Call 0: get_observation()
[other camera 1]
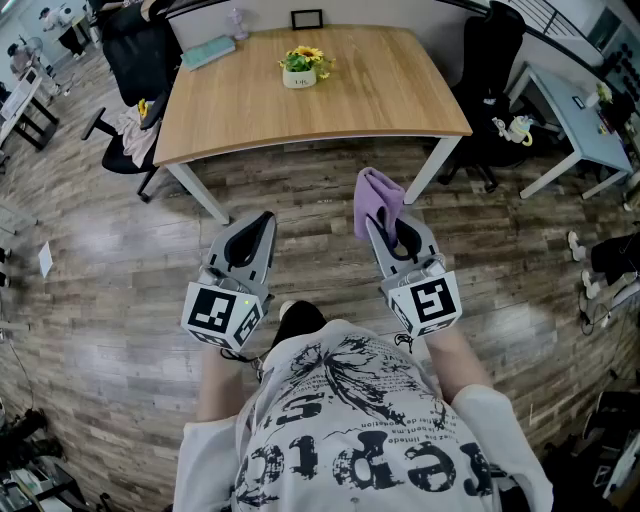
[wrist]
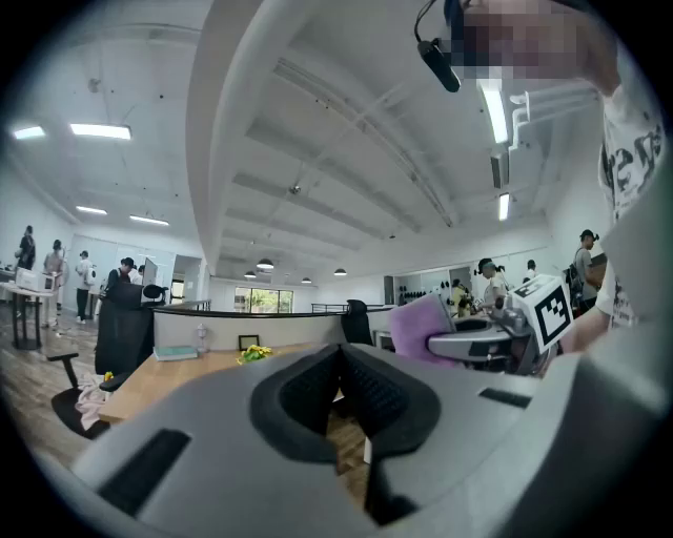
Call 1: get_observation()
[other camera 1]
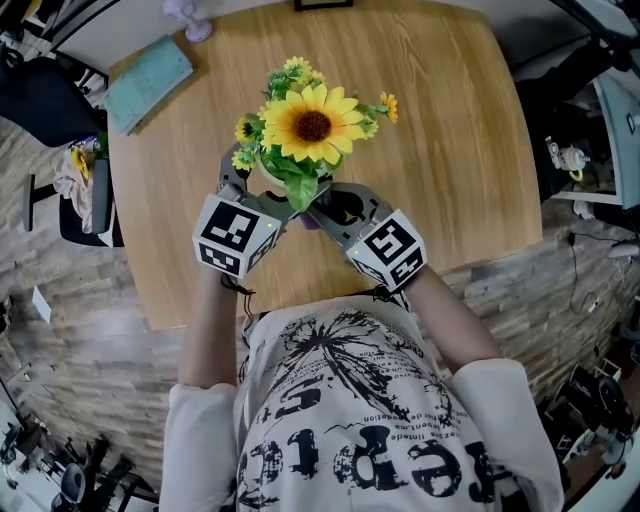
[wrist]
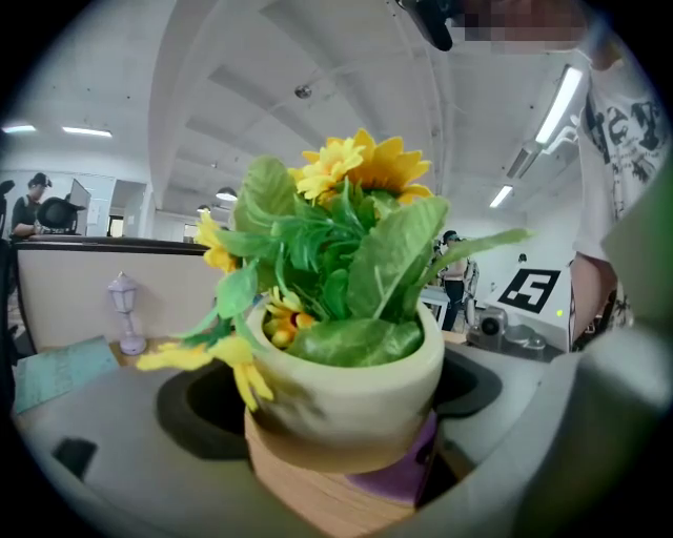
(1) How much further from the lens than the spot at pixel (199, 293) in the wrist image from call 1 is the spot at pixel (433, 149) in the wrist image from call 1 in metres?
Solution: About 2.04 metres further away.
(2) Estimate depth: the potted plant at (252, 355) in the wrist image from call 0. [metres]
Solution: 0.61 metres or so.
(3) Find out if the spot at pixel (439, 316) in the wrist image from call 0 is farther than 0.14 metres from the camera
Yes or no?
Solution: Yes.
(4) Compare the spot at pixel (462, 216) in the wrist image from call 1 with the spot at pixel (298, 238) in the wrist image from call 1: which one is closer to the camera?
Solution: The spot at pixel (298, 238) in the wrist image from call 1, I think.
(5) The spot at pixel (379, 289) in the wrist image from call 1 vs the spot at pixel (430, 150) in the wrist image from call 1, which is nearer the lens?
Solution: Should be the spot at pixel (379, 289) in the wrist image from call 1.
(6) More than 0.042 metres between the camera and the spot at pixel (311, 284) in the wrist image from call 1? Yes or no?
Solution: Yes.
